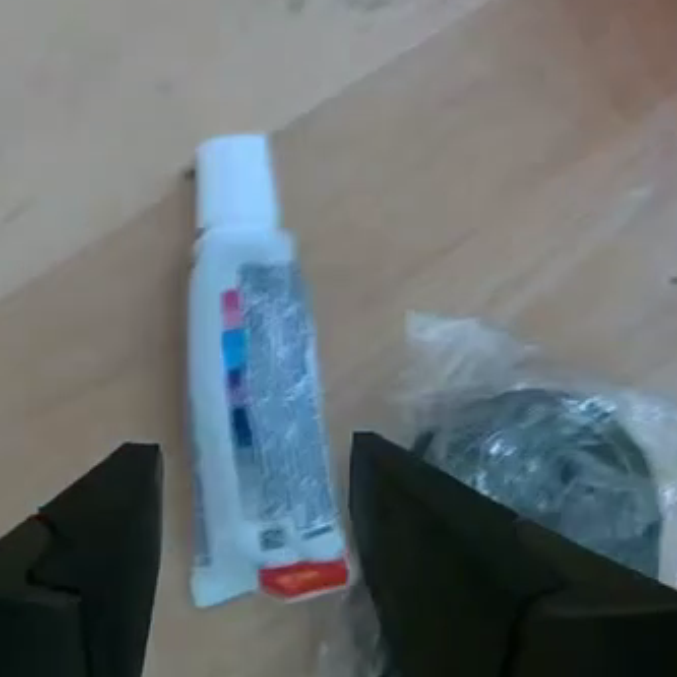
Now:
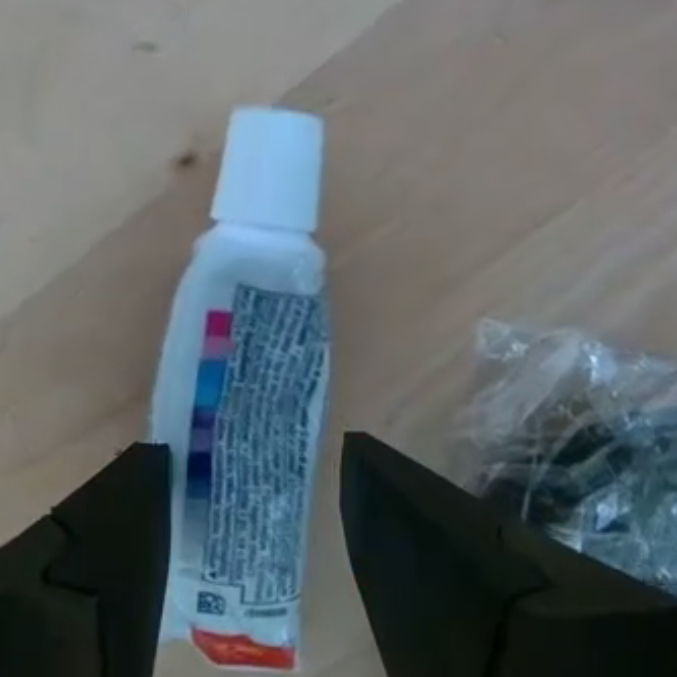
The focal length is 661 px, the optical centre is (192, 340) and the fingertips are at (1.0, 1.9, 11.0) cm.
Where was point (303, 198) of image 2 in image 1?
[265, 198]
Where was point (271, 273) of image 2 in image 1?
[262, 253]
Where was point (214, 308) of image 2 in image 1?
[225, 289]
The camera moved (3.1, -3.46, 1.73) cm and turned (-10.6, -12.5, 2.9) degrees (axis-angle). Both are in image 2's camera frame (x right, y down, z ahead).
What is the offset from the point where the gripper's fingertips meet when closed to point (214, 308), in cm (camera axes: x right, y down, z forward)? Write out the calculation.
Match in image 1: (225, 289)
Lens distortion: small
Corrected for the turn = (225, 289) rotated by (10.6, 12.5, -2.9) degrees = (371, 153)
Parallax in x = 371 - 214 = 157 px
Pixels from centre = 371 - 192 = 179 px
Depth = (focal length × move right - pixels from centre × move ahead) / parallax = (661 × 3.1 - 179 × 1.73) / 157 = (2049.1 - 309.67) / 157 = 1739.43 / 157 = 11.1 cm
Right of the camera = (x - centre x) × depth / focal length = (214 - 192) × 11.1 / 661 = 0.4 cm
Down from the camera = (y - centre y) × depth / focal length = (308 - 340) × 11.1 / 661 = -0.5 cm
From the fingertips = (right, down, depth) - fingertips = (0.4, -0.5, 11.1) - (1.0, 1.9, 11.0) = (-0.6, -2.4, 0.1) cm
Between the fingers? no
